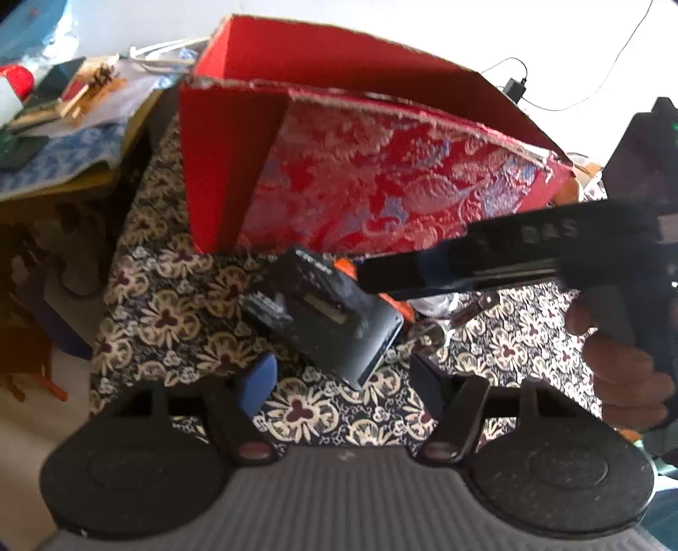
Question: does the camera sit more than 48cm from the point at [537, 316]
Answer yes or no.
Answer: No.

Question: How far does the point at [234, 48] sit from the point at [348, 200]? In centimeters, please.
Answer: 21.2cm.

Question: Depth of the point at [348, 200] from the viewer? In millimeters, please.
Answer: 194mm.

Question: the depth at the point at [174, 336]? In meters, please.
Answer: 0.175m.

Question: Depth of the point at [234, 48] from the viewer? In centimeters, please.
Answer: 23.0cm.

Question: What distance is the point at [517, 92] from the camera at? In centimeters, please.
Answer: 54.4cm.

